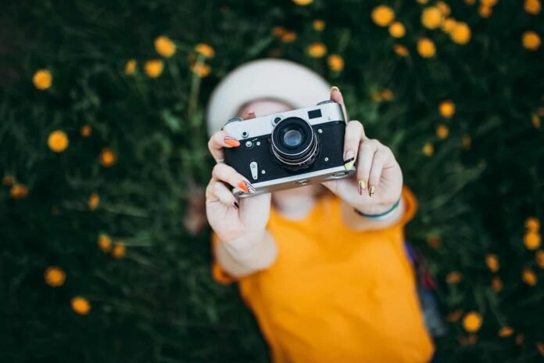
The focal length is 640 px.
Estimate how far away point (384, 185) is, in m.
0.773
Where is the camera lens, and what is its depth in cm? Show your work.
Position in the image: (295, 144)
Edges: (287, 118), (302, 168)
Span in pixels = sqrt((302 - 287)^2 + (168 - 118)^2) = 52 px
Actual span ≈ 5.7 cm
Distance from the camera = focal length * actual span / span in pixels = 640 * 5.7 / 52 = 70.2 cm
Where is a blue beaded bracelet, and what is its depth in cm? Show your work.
Position in the image: (381, 214)
Edges: (359, 215), (399, 203)
Span in pixels = sqrt((399 - 359)^2 + (215 - 203)^2) = 42 px
Actual span ≈ 5.4 cm
Distance from the camera = focal length * actual span / span in pixels = 640 * 5.4 / 42 = 82.3 cm
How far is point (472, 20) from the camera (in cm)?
110.9
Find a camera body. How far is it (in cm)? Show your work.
Position in the image: (288, 148)
Edges: (226, 160), (343, 138)
Span in pixels = sqrt((343 - 226)^2 + (160 - 138)^2) = 119 px
Actual span ≈ 13.5 cm
Distance from the camera = focal length * actual span / span in pixels = 640 * 13.5 / 119 = 72.6 cm
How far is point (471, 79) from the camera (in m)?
1.105
